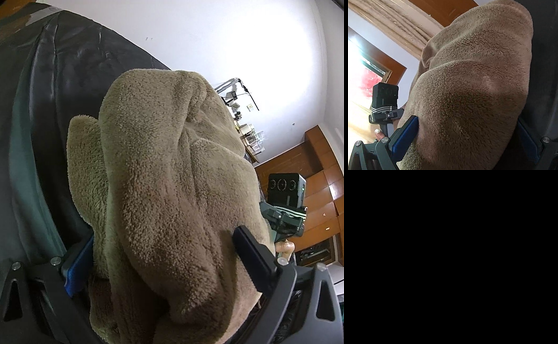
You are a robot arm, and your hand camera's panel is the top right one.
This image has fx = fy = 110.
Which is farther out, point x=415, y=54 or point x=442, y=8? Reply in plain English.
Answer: Point x=442, y=8, by depth.
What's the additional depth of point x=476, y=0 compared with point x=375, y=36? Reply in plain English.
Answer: Around 55.7 cm, I think.
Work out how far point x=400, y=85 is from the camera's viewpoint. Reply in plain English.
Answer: 116.8 cm, roughly.
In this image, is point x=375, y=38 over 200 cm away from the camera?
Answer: no
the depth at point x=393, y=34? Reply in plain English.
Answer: It's about 93.2 cm away.
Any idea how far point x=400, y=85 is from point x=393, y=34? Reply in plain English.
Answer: Approximately 55.9 cm.
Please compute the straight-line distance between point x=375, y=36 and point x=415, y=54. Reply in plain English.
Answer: Around 53.0 cm, point to point.
